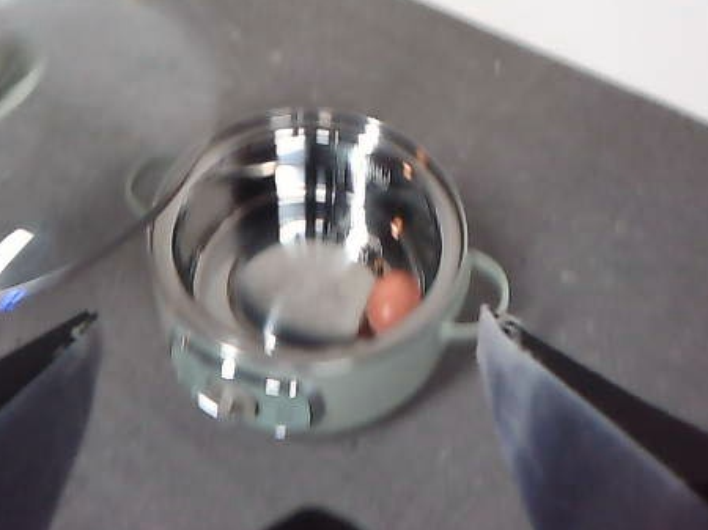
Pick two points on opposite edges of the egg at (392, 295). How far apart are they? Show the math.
Real size ≈ 5.2 cm
Endpoints: (366, 322), (413, 276)
Apparent size = √((413 - 366)² + (322 - 276)²) = 66 px
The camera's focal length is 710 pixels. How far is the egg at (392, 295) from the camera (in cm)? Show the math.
Depth = focal length · real size / apparent size = 710 · 5.2 / 66 = 55.9 cm
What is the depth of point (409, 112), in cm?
79.0
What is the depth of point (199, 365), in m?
0.496
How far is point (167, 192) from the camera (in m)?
0.548
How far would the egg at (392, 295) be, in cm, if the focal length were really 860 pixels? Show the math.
Depth = focal length · real size / apparent size = 860 · 5.2 / 66 = 67.8 cm
